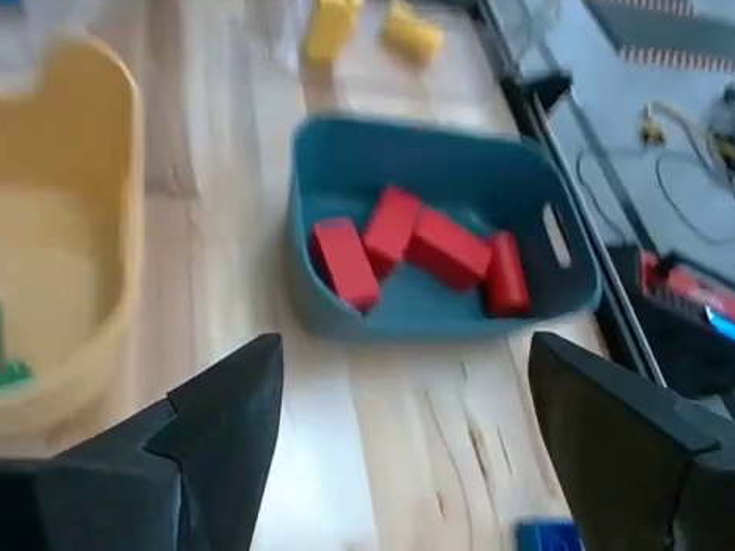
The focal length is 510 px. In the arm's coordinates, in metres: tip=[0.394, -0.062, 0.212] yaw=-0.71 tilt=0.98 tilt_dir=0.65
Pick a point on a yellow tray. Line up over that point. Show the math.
Yellow tray: pixel (11, 167)
Spot straight below the gripper: (255, 514)
Offset right in the image ~ -0.171 m
Offset up in the image ~ 0.179 m
Image right, in the arm's axes = (cos(yaw), sin(yaw)) = (cos(-0.71), sin(-0.71)) = (0.758, -0.652)
Image up, in the arm's axes = (-sin(yaw), cos(yaw)) = (0.652, 0.758)
Move = offset right * image right + offset up * image up = -0.171 * (0.758, -0.652) + 0.179 * (0.652, 0.758) = (-0.013, 0.247) m
Goal = tip + move = (0.394, -0.062) + (-0.013, 0.247) = (0.381, 0.185) m
Distance to move = sqrt((-0.013)**2 + 0.247**2) = 0.247 m
Lined up before moving (within 0.02 m)? 0.247 >= 0.02, so no
